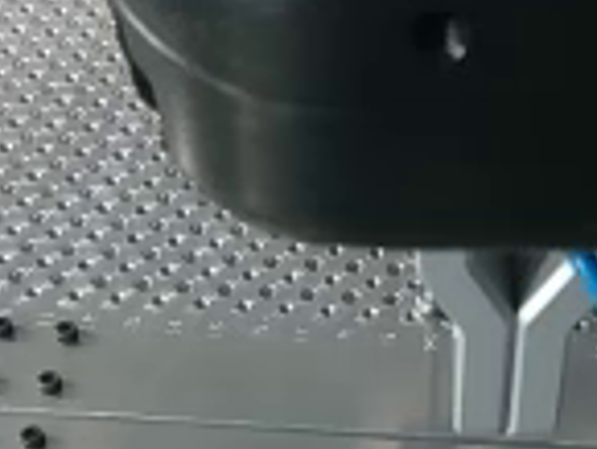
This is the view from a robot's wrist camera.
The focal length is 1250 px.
Taking depth into account, the spot at (14, 92) and the spot at (51, 236) are 117 mm apart.
The distance of the spot at (212, 302) from the spot at (401, 269) is about 93 mm.
From the lens, the spot at (212, 302) is about 598 mm away.
Straight-line distance, the spot at (59, 253) to the spot at (273, 335): 120 mm.
In camera coordinates, the spot at (282, 269) has a depth of 610 mm.
